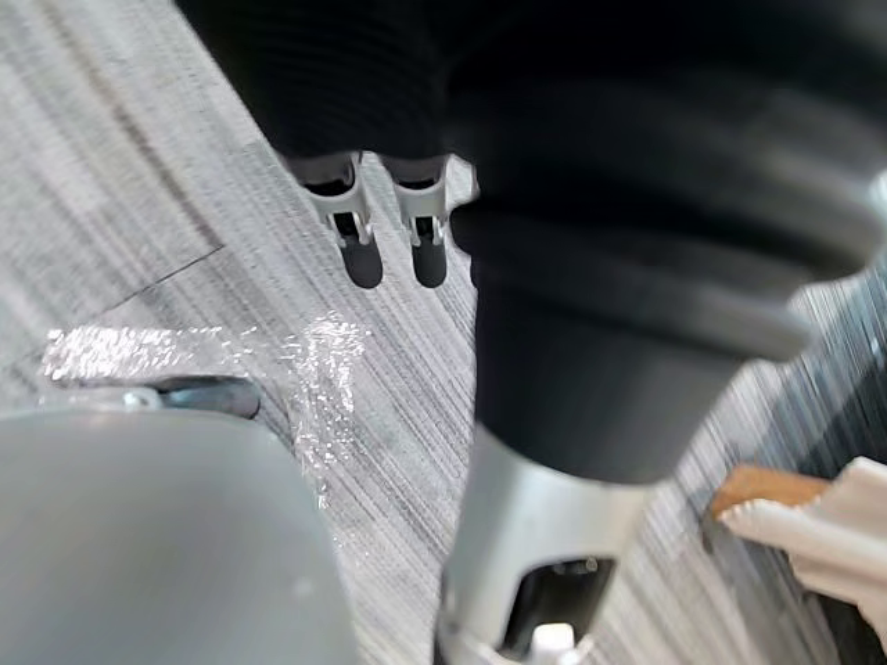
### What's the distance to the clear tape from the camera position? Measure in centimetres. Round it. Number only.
56

